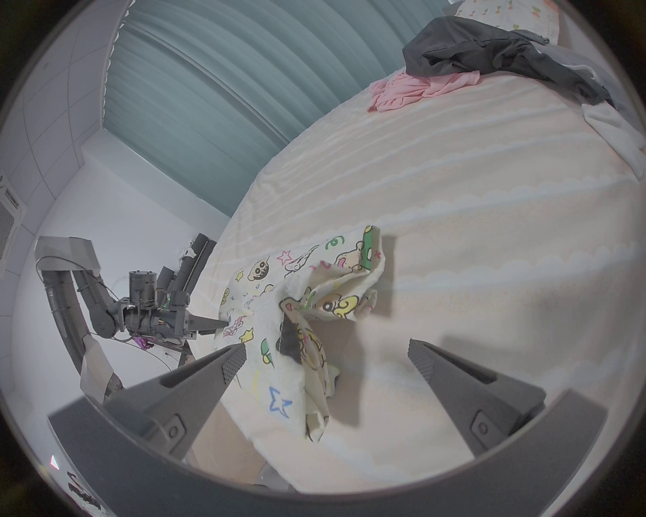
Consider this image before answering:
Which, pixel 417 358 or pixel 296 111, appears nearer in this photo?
pixel 417 358

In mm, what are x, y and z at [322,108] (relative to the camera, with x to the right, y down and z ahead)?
(-3, -1178, 1101)

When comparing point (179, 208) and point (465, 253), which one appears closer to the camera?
point (465, 253)

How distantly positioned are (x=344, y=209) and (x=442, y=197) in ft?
0.464

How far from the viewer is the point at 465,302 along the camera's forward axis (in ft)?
0.336

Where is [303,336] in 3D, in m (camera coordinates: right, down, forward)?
(-0.013, 0.053, 0.113)

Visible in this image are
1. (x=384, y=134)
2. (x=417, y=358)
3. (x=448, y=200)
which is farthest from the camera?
(x=384, y=134)

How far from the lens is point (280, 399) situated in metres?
0.098

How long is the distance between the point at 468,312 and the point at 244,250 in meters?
0.547

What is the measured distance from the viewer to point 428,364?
67 mm

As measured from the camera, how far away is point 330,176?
0.357 m

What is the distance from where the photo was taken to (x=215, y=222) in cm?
235.6

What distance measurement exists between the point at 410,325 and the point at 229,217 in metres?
2.928

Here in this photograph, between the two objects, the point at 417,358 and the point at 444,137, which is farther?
the point at 444,137

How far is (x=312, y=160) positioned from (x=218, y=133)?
5.255 ft

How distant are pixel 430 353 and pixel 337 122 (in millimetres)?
819

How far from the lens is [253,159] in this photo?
160.2cm

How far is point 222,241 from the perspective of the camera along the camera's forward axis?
0.939 metres

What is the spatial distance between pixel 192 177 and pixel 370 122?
2.499 meters

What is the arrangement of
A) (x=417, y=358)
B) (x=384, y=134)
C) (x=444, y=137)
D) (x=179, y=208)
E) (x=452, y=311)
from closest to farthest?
(x=417, y=358) → (x=452, y=311) → (x=444, y=137) → (x=384, y=134) → (x=179, y=208)

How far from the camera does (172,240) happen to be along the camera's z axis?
76.60 inches

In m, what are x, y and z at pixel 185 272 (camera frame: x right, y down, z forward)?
(-1.816, 0.170, 1.936)

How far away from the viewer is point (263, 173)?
119.6cm
